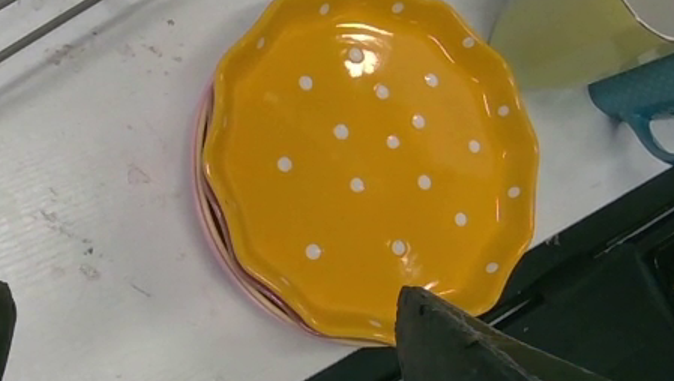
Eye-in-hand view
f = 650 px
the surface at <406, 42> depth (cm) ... 38.4
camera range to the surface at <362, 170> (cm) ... 35.9
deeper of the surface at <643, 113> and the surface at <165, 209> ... surface at <643, 113>
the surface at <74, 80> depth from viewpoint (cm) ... 34.4
